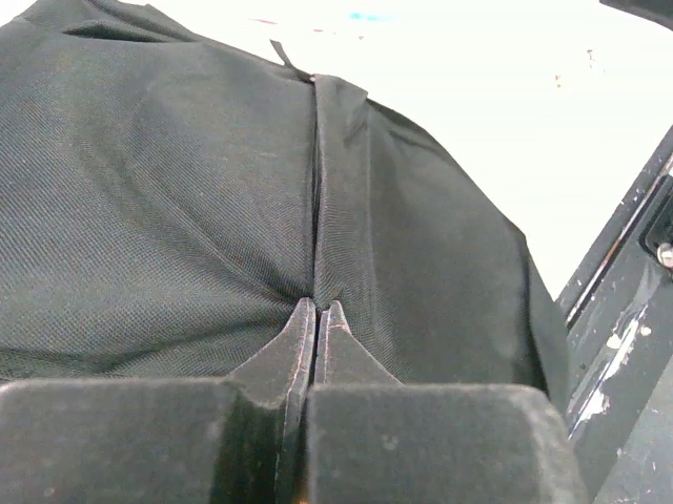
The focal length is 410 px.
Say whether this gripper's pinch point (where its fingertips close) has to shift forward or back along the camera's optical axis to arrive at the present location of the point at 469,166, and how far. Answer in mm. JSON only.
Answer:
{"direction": "forward", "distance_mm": 296}

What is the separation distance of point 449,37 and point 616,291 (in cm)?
35.0

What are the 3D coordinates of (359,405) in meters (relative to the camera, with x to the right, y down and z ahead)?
(0.002, 0.012, 0.033)

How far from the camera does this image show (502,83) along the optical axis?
0.47 metres

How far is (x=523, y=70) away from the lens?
0.48 metres

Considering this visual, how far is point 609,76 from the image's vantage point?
507 mm

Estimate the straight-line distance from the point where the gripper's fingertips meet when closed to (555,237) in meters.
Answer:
0.40

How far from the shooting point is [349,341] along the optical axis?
10.1 cm

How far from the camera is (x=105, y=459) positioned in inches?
1.19

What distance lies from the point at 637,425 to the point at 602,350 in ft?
0.30

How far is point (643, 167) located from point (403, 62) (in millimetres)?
328

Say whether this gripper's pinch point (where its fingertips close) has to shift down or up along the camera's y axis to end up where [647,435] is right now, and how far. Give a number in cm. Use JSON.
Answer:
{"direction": "down", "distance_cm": 18.0}

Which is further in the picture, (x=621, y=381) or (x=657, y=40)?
(x=657, y=40)

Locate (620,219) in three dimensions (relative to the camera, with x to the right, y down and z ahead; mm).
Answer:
(336, -44, 486)

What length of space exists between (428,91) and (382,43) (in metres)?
0.07

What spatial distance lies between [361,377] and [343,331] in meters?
0.03

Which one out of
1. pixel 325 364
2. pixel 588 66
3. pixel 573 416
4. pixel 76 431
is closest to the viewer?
pixel 76 431

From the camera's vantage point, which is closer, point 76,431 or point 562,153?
point 76,431

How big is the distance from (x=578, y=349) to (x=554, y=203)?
165 millimetres

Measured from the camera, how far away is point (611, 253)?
1.571 feet

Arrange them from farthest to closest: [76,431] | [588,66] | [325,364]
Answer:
[588,66] > [325,364] > [76,431]

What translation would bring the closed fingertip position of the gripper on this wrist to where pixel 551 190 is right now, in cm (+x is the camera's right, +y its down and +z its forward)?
(24.9, -9.5, 31.8)

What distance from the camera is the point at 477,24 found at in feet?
1.54

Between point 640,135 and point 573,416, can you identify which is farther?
point 640,135

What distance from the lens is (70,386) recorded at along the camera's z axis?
1.33 inches

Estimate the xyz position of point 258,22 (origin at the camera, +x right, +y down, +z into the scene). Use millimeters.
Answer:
(-81, -234, 407)

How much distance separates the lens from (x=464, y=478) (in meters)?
0.03
